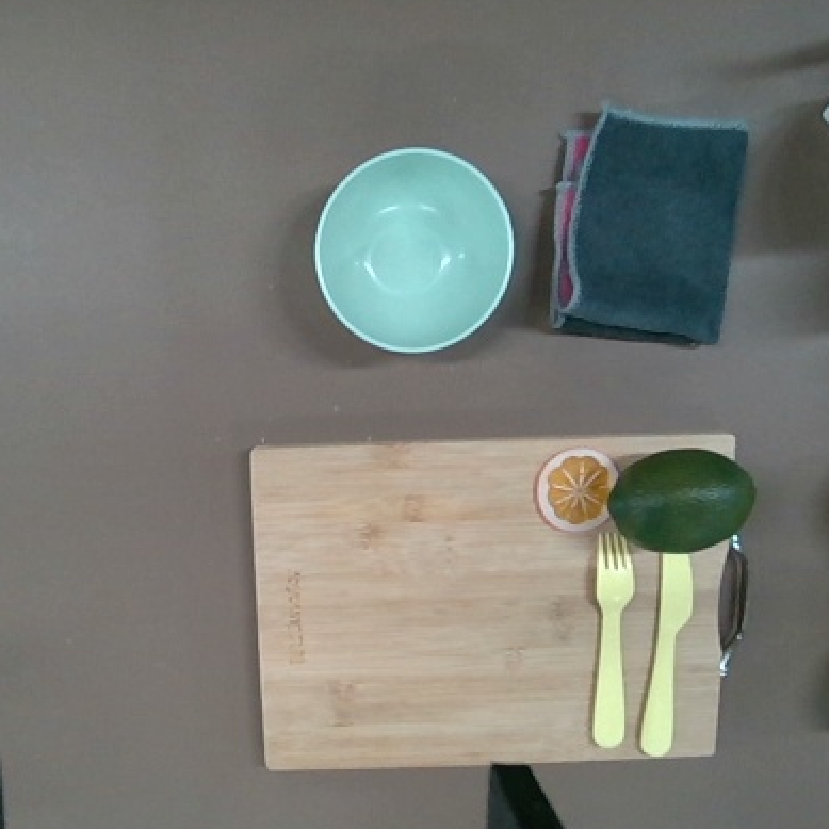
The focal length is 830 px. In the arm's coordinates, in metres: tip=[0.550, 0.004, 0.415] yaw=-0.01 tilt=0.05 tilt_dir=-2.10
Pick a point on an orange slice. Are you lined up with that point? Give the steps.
Orange slice: pixel (574, 480)
Spot straight below the gripper: (300, 477)
Gap right in the picture ≈ 0.186 m
Gap up in the picture ≈ -0.003 m
Picture right, in the arm's axes = (cos(yaw), sin(yaw)) = (cos(-0.01), sin(-0.01)) = (1.000, -0.010)
Picture up, in the arm's axes = (-sin(yaw), cos(yaw)) = (0.010, 1.000)
Move = gap right * picture right + gap up * picture up = 0.186 * (1.000, -0.010) + (-0.003) * (0.010, 1.000) = (0.186, -0.005) m
New position = tip + move = (0.550, 0.004) + (0.186, -0.005) = (0.736, -0.001) m
Distance to move = sqrt(0.186^2 + (-0.005)^2) = 0.186 m
Lined up (within 0.02 m)? 0.186 >= 0.02, so no
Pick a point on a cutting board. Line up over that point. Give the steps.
Cutting board: pixel (427, 616)
Spot straight below the gripper: (300, 477)
Gap right in the picture ≈ 0.088 m
Gap up in the picture ≈ -0.101 m
Picture right, in the arm's axes = (cos(yaw), sin(yaw)) = (cos(-0.01), sin(-0.01)) = (1.000, -0.010)
Picture up, in the arm's axes = (-sin(yaw), cos(yaw)) = (0.010, 1.000)
Move = gap right * picture right + gap up * picture up = 0.088 * (1.000, -0.010) + (-0.101) * (0.010, 1.000) = (0.087, -0.102) m
New position = tip + move = (0.550, 0.004) + (0.087, -0.102) = (0.637, -0.098) m
Distance to move = sqrt(0.087^2 + (-0.102)^2) = 0.134 m
Lined up before the move (within 0.02 m)? 0.134 >= 0.02, so no
